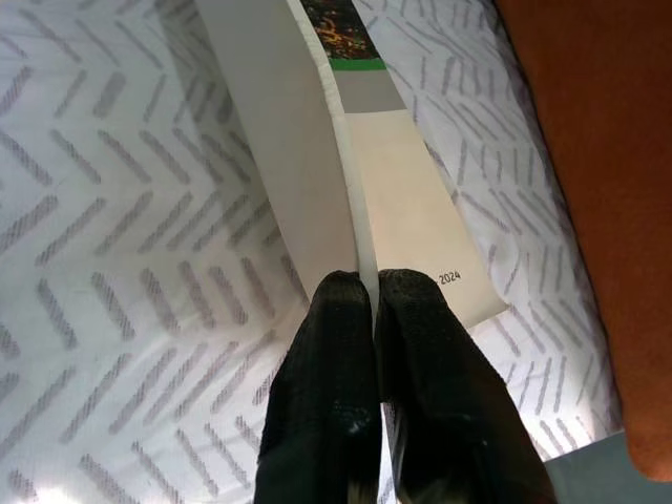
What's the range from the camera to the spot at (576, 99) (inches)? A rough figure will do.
The camera is 11 in from the spot at (576, 99).
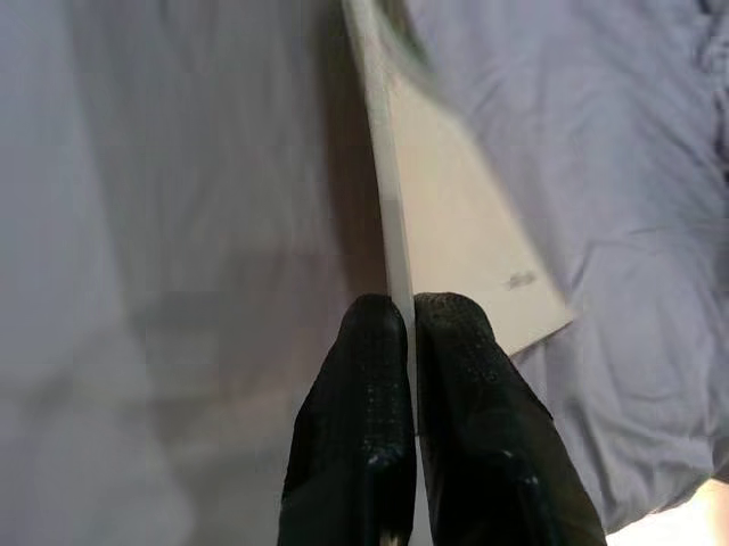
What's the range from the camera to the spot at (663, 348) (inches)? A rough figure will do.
The camera is 12 in from the spot at (663, 348).
